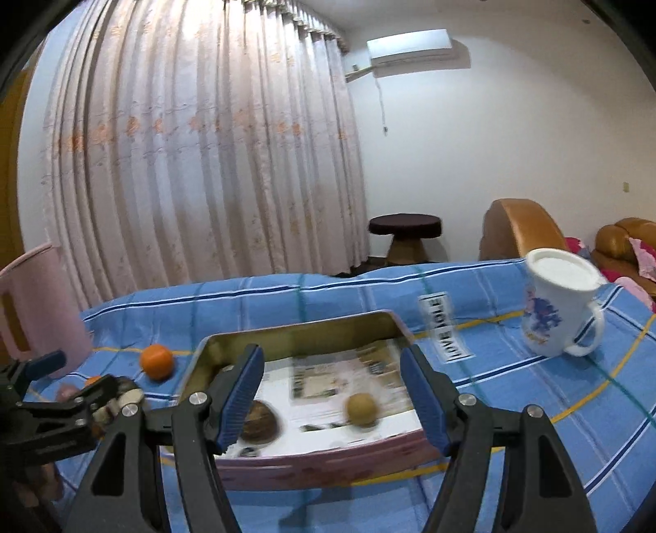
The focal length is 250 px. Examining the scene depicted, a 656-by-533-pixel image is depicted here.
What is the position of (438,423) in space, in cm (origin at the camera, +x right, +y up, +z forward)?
(3.5, -4.6, 6.7)

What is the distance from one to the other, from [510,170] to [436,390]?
246.9 centimetres

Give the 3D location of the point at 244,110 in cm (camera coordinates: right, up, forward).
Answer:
(-48.2, 96.3, 110.5)

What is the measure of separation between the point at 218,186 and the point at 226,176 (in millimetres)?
90

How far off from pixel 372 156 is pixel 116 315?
8.049 ft

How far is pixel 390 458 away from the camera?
12.5 cm

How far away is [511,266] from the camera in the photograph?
29.0cm

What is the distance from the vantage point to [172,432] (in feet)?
0.175

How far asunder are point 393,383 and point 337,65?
8.668 ft

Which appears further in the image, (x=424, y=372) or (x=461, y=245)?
(x=461, y=245)

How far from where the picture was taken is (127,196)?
752 millimetres

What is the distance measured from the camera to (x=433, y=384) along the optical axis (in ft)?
0.267

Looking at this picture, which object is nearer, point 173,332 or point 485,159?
point 173,332

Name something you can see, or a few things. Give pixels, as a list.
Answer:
- white printed mug (557,303)

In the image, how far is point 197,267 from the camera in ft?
3.761

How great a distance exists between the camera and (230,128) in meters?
1.089

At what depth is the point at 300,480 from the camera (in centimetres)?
12.4

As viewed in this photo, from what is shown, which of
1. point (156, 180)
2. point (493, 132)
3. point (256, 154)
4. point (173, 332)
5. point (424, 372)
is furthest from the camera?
point (493, 132)
